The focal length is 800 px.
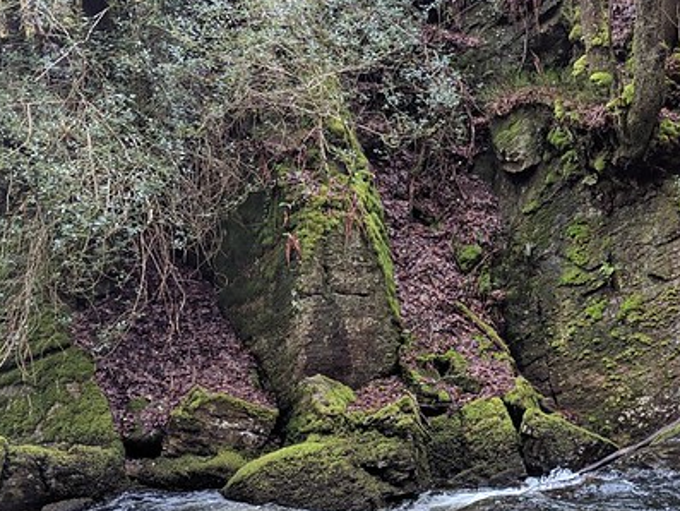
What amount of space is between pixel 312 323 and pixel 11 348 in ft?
11.2

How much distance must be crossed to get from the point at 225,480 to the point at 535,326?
15.6 ft

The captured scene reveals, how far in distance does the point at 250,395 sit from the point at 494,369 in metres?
3.06

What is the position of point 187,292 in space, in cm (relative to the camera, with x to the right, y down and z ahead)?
(-205, 51, 1152)

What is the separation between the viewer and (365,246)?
10.7 m

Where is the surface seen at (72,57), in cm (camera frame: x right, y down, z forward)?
(-359, -271, 1171)

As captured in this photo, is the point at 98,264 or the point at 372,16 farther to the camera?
the point at 372,16

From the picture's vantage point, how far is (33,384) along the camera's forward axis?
32.8 ft

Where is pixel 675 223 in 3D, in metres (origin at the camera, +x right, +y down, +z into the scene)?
(4.65, -0.44, 10.60)

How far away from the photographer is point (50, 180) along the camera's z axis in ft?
32.7

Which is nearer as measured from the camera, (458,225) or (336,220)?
(336,220)

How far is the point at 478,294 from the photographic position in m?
11.8

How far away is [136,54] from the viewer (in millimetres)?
11701

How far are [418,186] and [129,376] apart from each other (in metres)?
5.52

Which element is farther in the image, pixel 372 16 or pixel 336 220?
pixel 372 16

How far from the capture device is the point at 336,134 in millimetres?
11775

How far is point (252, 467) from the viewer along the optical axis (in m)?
8.75

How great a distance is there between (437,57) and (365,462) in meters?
7.76

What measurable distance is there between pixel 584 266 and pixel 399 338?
2.99 metres

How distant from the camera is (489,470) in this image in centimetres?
888

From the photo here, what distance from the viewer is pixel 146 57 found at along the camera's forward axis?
11457 millimetres
